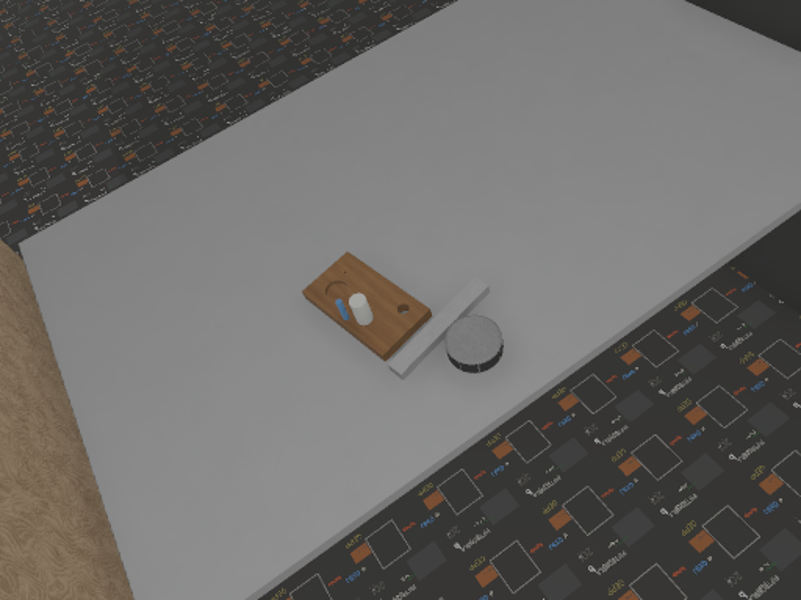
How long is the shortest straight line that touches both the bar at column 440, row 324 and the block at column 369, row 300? about 1.5 centimetres
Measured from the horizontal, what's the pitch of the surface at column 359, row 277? about 0 deg
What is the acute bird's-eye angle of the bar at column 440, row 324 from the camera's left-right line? about 46 deg
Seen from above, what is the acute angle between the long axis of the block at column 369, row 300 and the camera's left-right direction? about 45 deg
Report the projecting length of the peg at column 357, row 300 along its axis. about 5.0 centimetres
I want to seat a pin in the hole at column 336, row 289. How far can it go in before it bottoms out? about 0.8 centimetres
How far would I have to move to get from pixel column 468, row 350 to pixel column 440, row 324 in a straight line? about 7.7 centimetres
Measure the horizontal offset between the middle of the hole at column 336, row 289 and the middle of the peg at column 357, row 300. about 8.2 centimetres
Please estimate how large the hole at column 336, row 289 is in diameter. about 3.8 centimetres
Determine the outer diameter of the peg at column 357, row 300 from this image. about 2.7 centimetres
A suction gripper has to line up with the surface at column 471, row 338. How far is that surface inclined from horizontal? about 0 deg
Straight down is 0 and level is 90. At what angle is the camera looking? about 37 deg
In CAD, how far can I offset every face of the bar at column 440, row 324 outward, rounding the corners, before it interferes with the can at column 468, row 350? about 0.8 centimetres
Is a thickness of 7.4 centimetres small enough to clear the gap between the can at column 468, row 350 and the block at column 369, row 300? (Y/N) N
